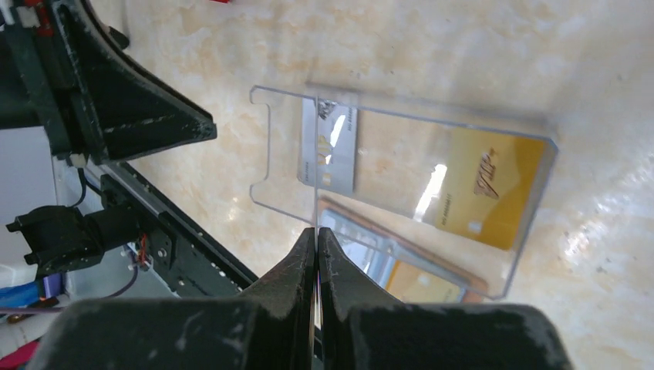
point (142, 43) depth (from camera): 409mm.
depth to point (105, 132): 218mm.
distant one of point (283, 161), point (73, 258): Point (73, 258).
